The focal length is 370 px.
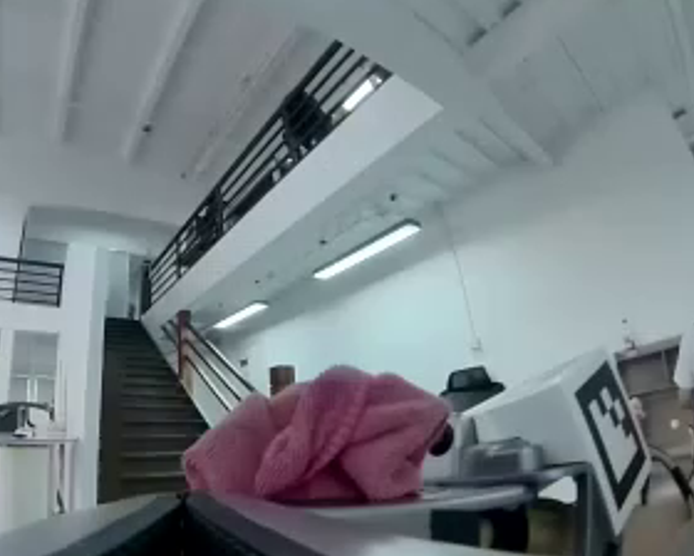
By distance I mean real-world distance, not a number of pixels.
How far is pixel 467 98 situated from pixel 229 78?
15.479 feet

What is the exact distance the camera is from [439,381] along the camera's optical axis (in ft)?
10.811

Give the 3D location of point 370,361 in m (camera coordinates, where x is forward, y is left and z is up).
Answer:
(3.834, -0.254, -0.816)

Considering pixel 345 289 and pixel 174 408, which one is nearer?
pixel 174 408

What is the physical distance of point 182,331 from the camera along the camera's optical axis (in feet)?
13.620

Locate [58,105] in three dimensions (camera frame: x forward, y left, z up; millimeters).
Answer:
(4604, 4330, 3053)

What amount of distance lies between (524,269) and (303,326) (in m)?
2.553

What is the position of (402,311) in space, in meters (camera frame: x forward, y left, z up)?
(3.662, -0.519, -0.303)

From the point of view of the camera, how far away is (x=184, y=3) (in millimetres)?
4198

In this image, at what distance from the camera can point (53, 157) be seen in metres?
5.256

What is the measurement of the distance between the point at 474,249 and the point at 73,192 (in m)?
6.268

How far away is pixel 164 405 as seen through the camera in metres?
3.300

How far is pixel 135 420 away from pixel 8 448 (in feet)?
5.745

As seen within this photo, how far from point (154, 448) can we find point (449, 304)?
2772 mm

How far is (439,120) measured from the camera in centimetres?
214.9

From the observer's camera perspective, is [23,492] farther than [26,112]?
No

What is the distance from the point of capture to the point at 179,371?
400.9cm

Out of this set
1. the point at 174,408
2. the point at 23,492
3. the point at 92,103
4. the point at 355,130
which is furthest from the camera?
the point at 92,103

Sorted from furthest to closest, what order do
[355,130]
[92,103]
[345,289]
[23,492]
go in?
[92,103], [345,289], [355,130], [23,492]

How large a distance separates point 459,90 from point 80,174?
21.218ft

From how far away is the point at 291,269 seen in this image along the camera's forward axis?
13.956 ft

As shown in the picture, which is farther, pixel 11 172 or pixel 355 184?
pixel 11 172

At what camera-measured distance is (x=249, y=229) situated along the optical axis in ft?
11.008
